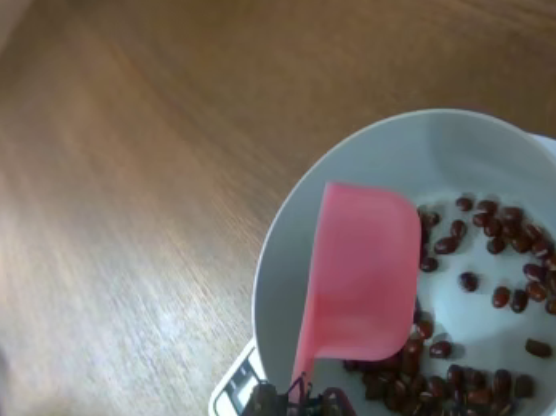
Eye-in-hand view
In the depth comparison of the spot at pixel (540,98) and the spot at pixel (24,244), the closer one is the spot at pixel (540,98).
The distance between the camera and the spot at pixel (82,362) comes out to 0.41 m.
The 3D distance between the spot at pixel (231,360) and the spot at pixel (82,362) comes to 0.16 m.
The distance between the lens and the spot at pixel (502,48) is 0.27 m.
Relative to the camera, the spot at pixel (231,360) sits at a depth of 0.31 m.
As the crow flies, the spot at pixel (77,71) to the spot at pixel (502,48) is 0.49 m.
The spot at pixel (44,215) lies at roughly 0.54 m from the camera.
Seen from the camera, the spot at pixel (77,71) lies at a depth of 0.61 m.
